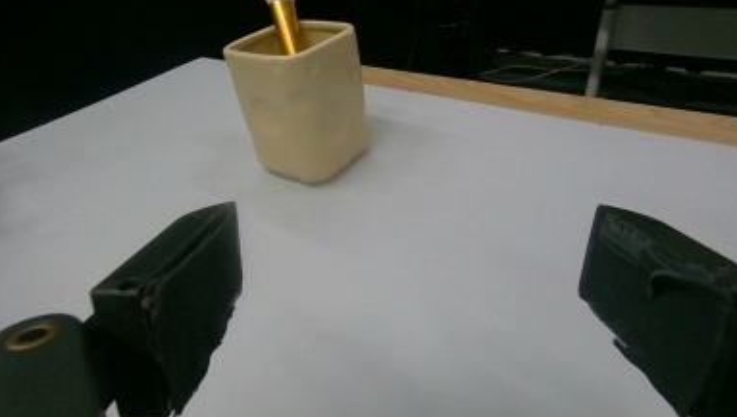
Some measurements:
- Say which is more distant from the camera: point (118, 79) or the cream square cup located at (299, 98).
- point (118, 79)
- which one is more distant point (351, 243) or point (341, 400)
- point (351, 243)
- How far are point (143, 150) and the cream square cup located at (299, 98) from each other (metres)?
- 0.241 m
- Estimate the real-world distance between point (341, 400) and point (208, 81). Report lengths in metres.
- 0.520 m
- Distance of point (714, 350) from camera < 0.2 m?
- yes
